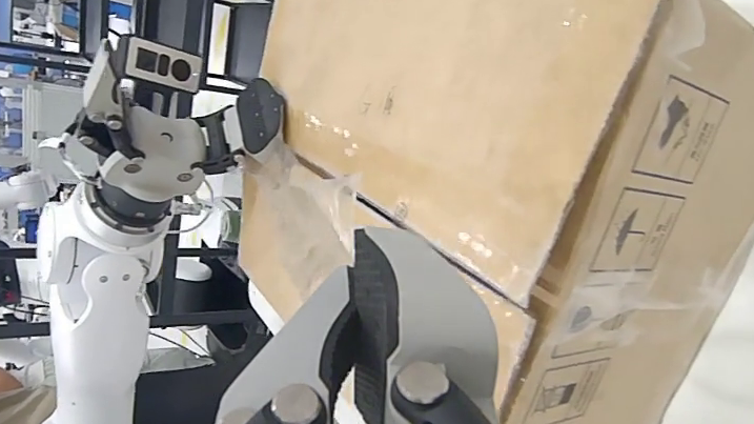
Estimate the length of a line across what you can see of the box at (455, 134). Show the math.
Real span ≈ 35.1 cm
Edge pixels: (268, 34), (733, 283)
Span in the image = √((733 - 268)² + (283 - 34)²) = 527 px
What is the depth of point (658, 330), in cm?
25.3
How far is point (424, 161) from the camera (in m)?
0.25
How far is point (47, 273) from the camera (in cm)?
44.6
